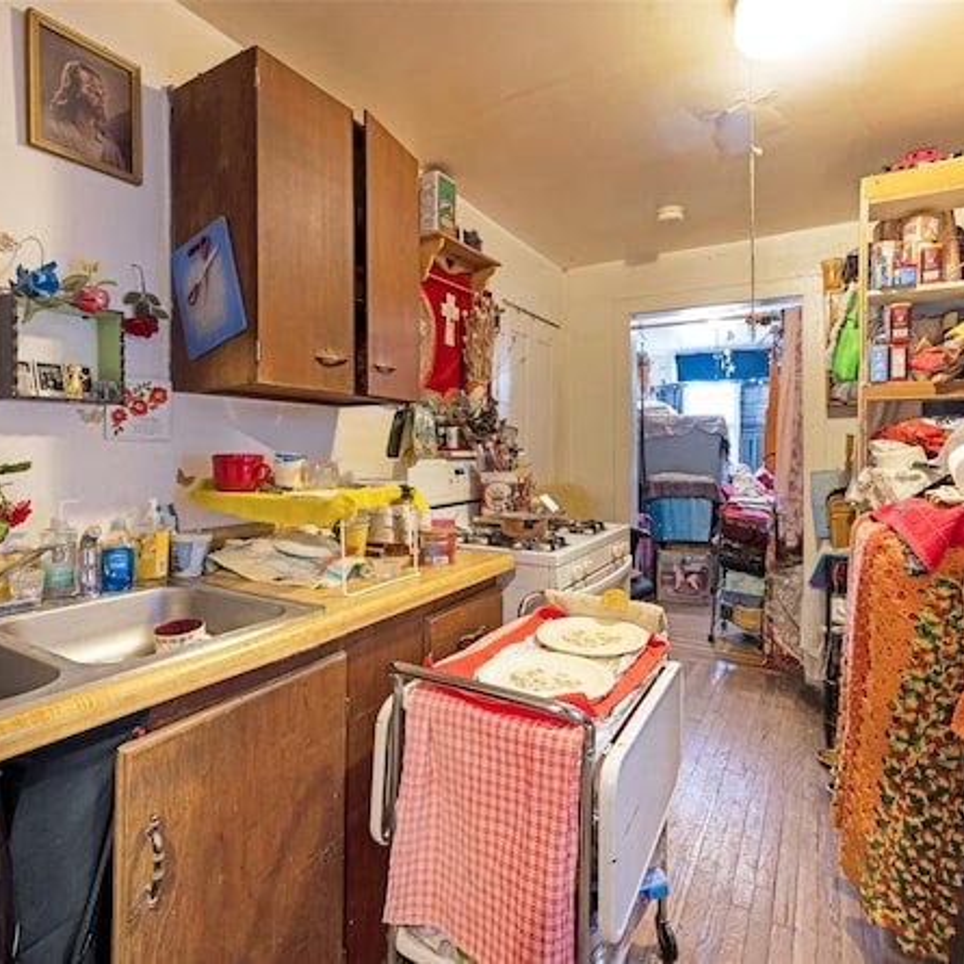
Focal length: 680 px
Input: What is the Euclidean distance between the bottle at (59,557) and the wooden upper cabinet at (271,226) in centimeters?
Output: 81
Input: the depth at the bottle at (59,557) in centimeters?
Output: 135
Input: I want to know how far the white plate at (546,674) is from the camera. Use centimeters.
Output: 118
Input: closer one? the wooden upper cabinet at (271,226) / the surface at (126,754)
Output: surface at (126,754)
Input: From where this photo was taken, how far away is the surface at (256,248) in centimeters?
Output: 145
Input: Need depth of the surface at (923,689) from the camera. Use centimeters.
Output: 130
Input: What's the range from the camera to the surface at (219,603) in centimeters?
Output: 142
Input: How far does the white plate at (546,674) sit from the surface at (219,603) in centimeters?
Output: 70
